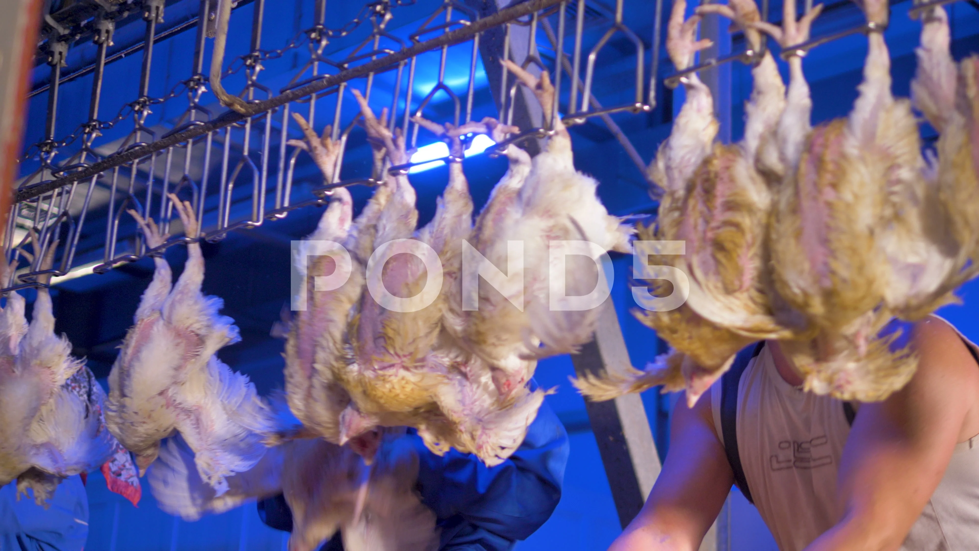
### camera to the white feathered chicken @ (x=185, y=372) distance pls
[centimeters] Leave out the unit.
239.4

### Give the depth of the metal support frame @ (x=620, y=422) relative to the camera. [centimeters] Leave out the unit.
230.7

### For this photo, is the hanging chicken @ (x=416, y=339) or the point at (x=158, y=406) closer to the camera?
hanging chicken @ (x=416, y=339)

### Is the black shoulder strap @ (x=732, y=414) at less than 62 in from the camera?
No

